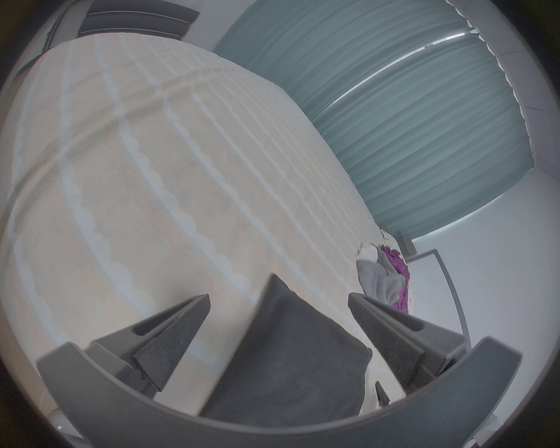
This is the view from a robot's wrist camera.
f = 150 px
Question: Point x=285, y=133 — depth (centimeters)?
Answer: Seen from the camera, point x=285, y=133 lies at a depth of 44.7 cm.

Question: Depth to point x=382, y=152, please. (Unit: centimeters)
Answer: From the viewpoint of this photo, point x=382, y=152 is 114.0 cm away.

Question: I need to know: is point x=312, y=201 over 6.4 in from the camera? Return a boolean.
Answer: true

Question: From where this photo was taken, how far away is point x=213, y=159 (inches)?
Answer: Measured from the camera, point x=213, y=159 is 7.7 in away.

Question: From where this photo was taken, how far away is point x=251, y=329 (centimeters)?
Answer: Relative to the camera, point x=251, y=329 sits at a depth of 13.1 cm.

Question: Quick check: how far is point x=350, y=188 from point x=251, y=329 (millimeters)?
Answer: Taking depth into account, point x=350, y=188 and point x=251, y=329 are 921 mm apart.

